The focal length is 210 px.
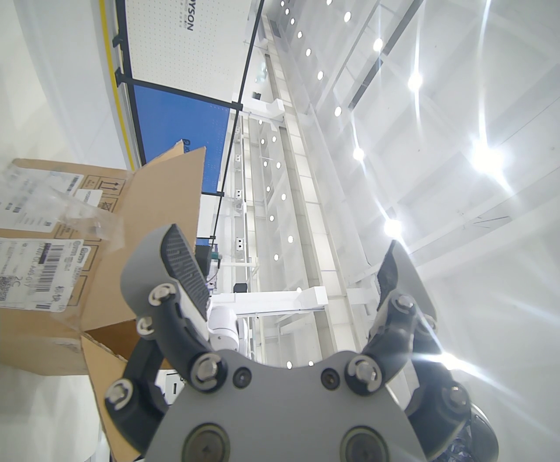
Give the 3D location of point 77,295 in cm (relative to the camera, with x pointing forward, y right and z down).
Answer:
(19.6, -20.8, 6.5)

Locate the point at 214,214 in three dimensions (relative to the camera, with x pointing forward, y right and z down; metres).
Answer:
(3.664, -1.261, -0.284)

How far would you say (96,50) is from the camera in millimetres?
1396

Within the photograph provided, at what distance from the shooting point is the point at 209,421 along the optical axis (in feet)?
0.164

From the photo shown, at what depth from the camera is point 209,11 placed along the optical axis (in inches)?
60.80

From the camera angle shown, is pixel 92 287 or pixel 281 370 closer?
pixel 281 370

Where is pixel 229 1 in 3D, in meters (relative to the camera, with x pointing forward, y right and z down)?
(1.507, -0.452, -1.794)

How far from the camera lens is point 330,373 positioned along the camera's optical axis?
61mm

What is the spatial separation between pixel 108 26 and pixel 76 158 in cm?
111.0

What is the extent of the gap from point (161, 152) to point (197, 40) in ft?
4.350

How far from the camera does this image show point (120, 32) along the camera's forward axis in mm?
1559

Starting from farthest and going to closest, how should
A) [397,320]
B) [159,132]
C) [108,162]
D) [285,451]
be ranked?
1. [159,132]
2. [108,162]
3. [397,320]
4. [285,451]

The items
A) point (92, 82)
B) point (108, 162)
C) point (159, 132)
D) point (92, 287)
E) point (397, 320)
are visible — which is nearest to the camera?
point (397, 320)

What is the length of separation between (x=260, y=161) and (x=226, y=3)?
673.5 cm

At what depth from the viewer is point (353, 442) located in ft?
0.153

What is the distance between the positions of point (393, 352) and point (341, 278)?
5.572 meters

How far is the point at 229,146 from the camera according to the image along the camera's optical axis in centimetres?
264.7

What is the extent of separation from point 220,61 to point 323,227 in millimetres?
4517

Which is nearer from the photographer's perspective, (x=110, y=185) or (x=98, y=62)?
(x=110, y=185)

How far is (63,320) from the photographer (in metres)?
0.182

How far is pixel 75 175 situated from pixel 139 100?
2467 millimetres

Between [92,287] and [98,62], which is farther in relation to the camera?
[98,62]

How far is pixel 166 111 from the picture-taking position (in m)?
2.145
